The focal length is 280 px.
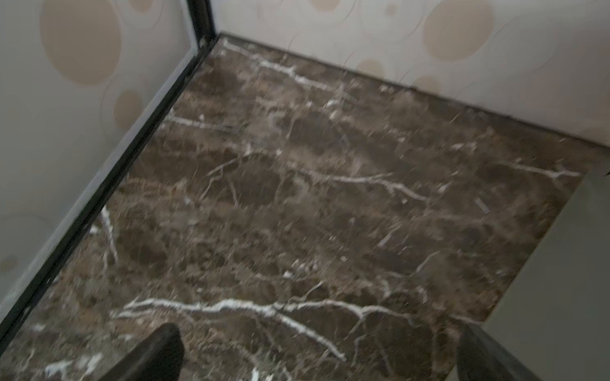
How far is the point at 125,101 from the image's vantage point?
1.357 feet

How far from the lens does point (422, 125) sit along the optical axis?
454 millimetres

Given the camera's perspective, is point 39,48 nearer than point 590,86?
Yes

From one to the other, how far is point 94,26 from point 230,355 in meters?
0.382

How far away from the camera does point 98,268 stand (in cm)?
30.5

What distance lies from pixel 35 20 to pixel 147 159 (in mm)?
160

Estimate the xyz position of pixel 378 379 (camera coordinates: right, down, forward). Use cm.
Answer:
(7.5, 17.8, 28.0)

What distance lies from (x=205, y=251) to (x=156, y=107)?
0.280 metres

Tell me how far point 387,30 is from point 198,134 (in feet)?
1.144

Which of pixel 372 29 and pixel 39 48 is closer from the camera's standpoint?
pixel 39 48

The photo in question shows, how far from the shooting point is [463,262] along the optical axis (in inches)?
13.66

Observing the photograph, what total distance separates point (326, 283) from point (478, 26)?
43.8 centimetres

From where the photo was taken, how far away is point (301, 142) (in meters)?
0.411

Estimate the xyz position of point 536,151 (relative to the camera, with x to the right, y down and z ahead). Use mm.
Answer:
(399, -63, 454)

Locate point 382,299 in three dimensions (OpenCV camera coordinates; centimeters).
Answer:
(9.0, 11.7, 31.6)

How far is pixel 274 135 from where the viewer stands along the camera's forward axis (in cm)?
41.3

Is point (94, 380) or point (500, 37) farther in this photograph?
point (500, 37)

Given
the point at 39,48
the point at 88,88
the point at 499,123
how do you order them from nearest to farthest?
the point at 39,48, the point at 88,88, the point at 499,123

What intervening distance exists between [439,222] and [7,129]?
489 mm

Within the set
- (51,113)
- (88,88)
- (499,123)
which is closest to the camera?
(51,113)

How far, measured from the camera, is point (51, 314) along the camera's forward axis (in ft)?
0.927

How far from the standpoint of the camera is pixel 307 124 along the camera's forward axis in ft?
1.405

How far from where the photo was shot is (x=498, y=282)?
33.9cm
